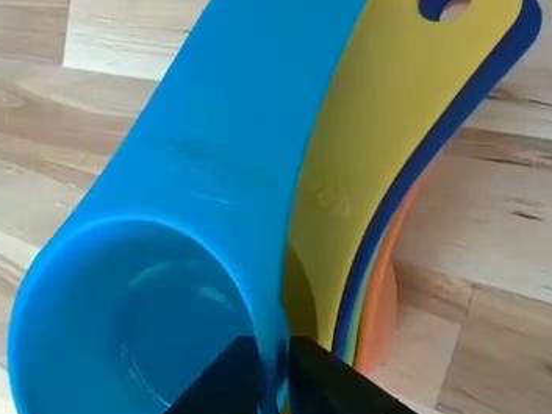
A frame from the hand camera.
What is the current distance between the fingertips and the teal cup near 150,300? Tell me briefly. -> The distance separating the teal cup near 150,300 from the fingertips is 3.5 cm.
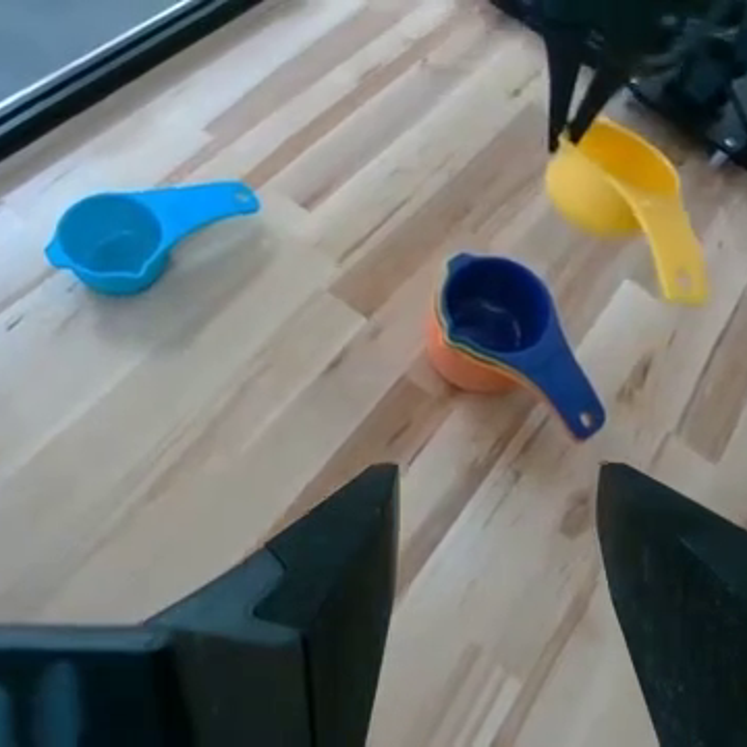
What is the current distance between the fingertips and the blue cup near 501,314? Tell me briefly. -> The distance separating the blue cup near 501,314 from the fingertips is 37.6 cm.
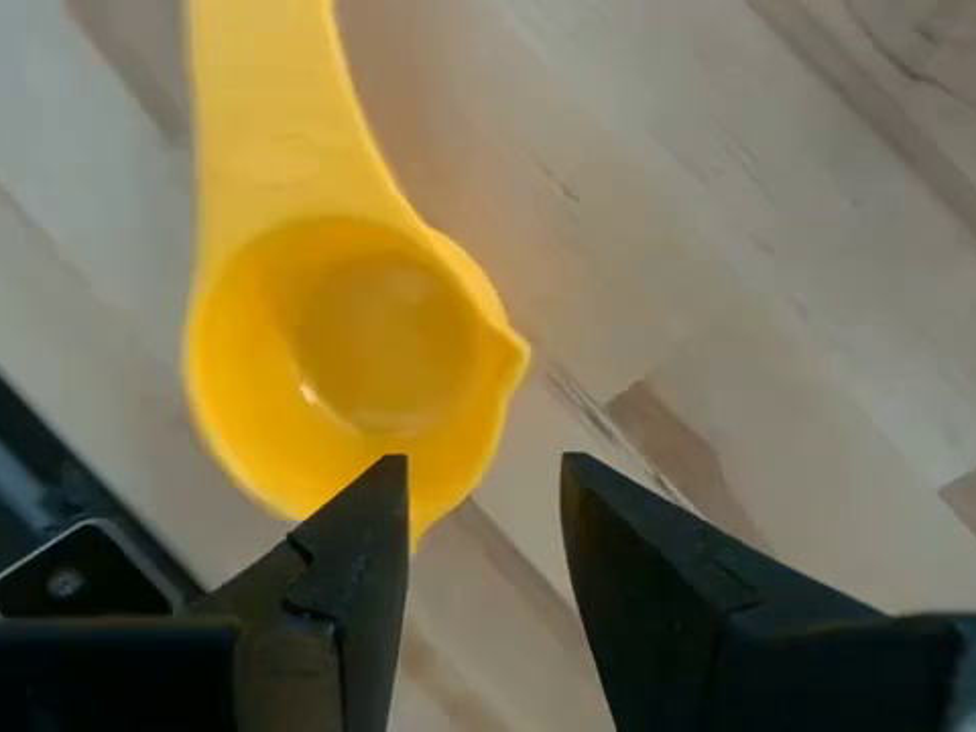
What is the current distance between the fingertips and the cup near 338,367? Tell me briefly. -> The distance separating the cup near 338,367 from the fingertips is 7.6 cm.
